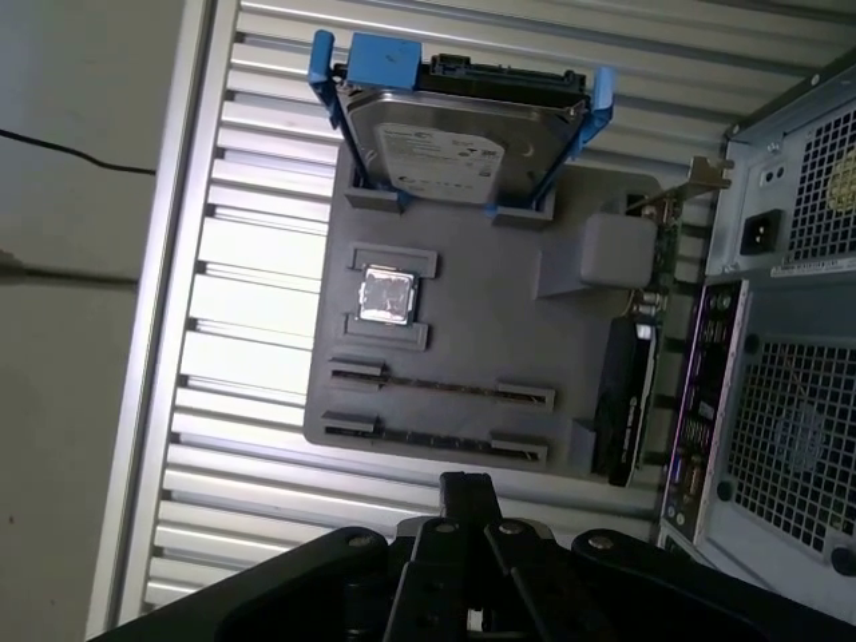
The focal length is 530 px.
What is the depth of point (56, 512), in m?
1.16
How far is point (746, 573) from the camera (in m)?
0.26
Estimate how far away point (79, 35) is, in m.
1.17
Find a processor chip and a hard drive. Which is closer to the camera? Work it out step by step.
Processor chip: at (388, 290), depth ≈ 33.9 cm
Hard drive: at (452, 130), depth ≈ 22.8 cm
Compare the depths: 22.8 < 33.9
Closer to the camera: hard drive
